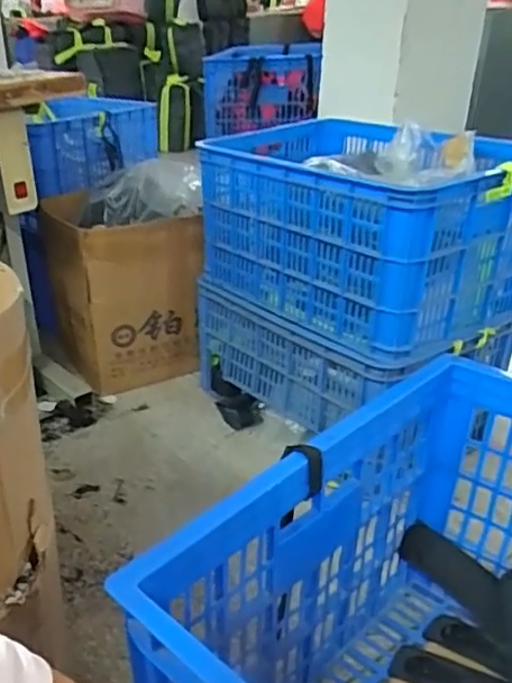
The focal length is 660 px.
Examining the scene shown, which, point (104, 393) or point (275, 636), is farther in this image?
point (104, 393)

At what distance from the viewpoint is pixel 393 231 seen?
1.123m

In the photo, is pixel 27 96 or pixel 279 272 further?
pixel 279 272

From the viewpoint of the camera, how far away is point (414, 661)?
0.963m

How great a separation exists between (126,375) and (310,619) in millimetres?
905

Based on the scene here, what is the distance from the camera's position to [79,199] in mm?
1641

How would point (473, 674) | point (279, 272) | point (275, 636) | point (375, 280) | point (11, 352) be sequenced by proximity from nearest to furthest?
point (11, 352), point (275, 636), point (473, 674), point (375, 280), point (279, 272)

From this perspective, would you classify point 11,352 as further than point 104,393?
No

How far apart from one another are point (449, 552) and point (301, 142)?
96.8cm

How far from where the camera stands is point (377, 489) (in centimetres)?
90.7

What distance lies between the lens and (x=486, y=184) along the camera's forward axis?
1160 millimetres

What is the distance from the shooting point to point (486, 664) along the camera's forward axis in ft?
3.189

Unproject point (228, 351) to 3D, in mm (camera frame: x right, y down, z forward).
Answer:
(-71, 26, 1515)

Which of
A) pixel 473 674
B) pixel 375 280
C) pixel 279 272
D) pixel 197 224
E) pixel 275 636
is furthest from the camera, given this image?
pixel 197 224

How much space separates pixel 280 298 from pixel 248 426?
0.309m

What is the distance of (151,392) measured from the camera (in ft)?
5.368

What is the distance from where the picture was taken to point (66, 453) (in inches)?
55.92

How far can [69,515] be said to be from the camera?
1.240 metres

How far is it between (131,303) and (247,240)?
1.069ft

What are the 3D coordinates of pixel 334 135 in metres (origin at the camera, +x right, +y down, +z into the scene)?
(0.161, -0.454, 1.575)

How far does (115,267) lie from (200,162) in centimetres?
29.2

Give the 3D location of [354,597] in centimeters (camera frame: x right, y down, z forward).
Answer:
(13.8, 37.5, 96.7)

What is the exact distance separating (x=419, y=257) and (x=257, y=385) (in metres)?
0.486
